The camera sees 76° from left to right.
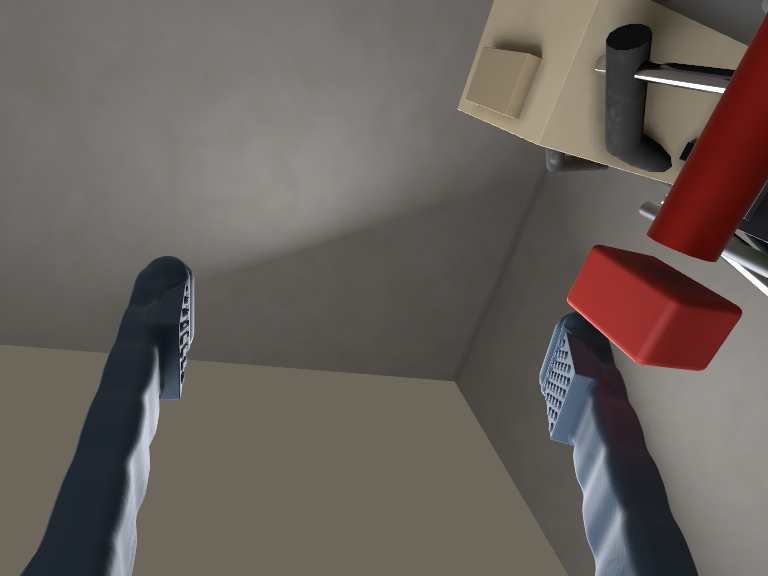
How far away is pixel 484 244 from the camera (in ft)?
12.045

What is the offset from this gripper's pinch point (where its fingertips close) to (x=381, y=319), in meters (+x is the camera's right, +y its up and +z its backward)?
(-0.016, -0.229, -3.585)

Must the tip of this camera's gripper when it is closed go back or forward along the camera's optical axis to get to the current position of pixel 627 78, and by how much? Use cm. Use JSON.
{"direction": "forward", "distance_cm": 91.4}

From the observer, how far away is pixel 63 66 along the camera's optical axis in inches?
98.79

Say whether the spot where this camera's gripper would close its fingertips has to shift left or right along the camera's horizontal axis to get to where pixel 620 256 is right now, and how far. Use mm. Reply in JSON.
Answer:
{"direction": "right", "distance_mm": 61}

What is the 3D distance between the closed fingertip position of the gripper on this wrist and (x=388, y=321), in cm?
361.9

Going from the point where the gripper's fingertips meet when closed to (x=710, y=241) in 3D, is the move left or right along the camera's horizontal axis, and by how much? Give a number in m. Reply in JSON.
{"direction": "right", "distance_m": 0.074}

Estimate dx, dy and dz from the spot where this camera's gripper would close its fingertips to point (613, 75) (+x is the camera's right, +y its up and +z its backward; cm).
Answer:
(51.8, 49.0, -92.7)

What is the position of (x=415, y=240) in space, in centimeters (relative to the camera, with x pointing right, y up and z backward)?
(22.5, 33.9, -350.7)

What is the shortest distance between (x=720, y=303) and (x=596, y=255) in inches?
1.12

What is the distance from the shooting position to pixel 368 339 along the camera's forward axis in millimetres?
3820

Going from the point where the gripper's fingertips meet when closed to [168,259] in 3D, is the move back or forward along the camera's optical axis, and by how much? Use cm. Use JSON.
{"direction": "back", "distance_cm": 2.1}

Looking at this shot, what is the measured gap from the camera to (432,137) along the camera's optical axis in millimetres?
3177

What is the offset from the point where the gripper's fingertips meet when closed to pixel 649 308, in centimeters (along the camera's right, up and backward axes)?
(6.1, 0.8, 6.8)

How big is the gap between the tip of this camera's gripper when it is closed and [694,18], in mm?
1334

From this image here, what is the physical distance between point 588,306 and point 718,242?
0.031 m

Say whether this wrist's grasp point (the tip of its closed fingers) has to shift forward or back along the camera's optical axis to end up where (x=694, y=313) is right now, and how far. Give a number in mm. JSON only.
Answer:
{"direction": "back", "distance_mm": 71}

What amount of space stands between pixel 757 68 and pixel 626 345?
6.1 centimetres

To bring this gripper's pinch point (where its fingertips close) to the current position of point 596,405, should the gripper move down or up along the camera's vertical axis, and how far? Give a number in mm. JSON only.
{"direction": "down", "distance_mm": 19}

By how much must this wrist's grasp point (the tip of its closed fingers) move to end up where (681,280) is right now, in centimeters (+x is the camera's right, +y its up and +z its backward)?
(7.3, 1.4, 6.0)
